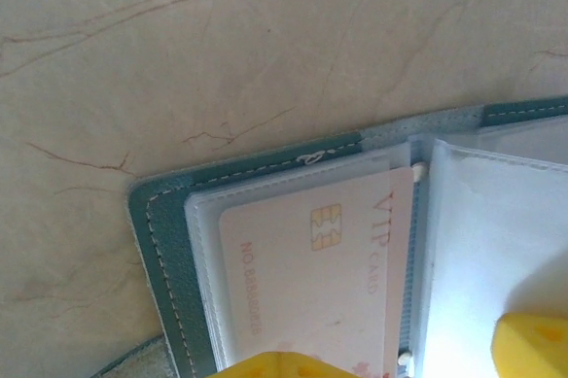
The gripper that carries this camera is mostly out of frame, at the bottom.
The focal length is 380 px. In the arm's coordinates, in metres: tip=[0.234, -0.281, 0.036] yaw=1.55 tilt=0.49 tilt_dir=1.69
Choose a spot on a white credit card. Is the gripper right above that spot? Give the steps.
White credit card: pixel (305, 252)
Going straight down, the gripper lands at: (262, 347)
Gap right in the picture ≈ 0.012 m
Gap up in the picture ≈ 0.026 m
Picture right, in the arm's axes = (cos(yaw), sin(yaw)) = (cos(1.55), sin(1.55)) = (0.021, 1.000)
Picture up, in the arm's axes = (-sin(yaw), cos(yaw)) = (-1.000, 0.021)
Move = gap right * picture right + gap up * picture up = 0.012 * (0.021, 1.000) + 0.026 * (-1.000, 0.021) = (-0.026, 0.013) m
New position = tip + move = (0.234, -0.281) + (-0.026, 0.013) = (0.208, -0.268) m
Length of the move = sqrt((-0.026)^2 + 0.013^2) = 0.029 m
Lined up (within 0.02 m)? 0.029 >= 0.02, so no
